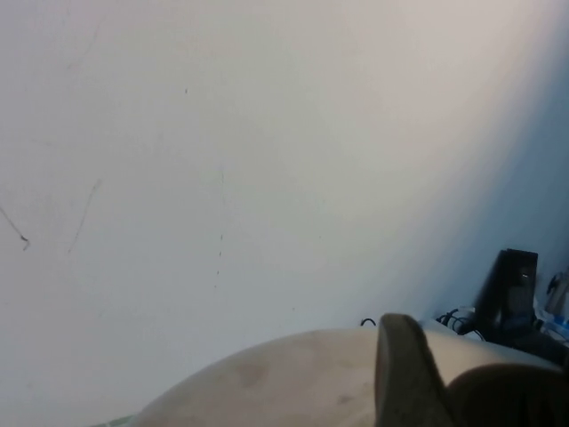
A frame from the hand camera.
* **which farther the point at <44, 369> vs the point at <436, 218>:** The point at <436, 218>.
* **estimated depth of the point at <349, 116>:** 54.1 centimetres.
* **the point at <406, 325> z-depth:** 10.5 centimetres.
* **the point at <156, 236> camera depth:** 44.7 centimetres.
* **the point at <314, 117> range from camera:** 51.0 centimetres.
* **the point at <79, 157> depth value:** 37.3 centimetres.
* **est. distance the point at <349, 116> to the point at <406, 325>:** 45.6 centimetres.
